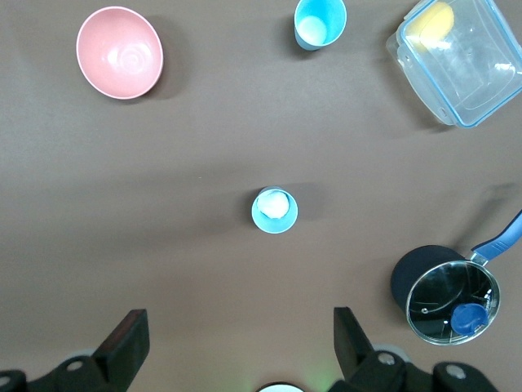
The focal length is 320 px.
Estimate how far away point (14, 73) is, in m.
0.538
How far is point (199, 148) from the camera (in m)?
0.573
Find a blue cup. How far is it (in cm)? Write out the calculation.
Pixel: (320, 20)
Edge pixels: (294, 25), (345, 25)
Size in pixels = 345 - 294 = 51 px
Actual size: about 8.5 cm
Depth = focal length * actual size / size in pixels = 320 * 8.5 / 51 = 53.3 cm
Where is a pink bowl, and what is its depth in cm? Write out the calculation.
Pixel: (118, 45)
Edge pixels: (82, 71), (156, 34)
Size in pixels = sqrt((156 - 82)^2 + (71 - 34)^2) = 83 px
Actual size: about 13.1 cm
Depth = focal length * actual size / size in pixels = 320 * 13.1 / 83 = 50.5 cm
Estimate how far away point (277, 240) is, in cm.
61.7
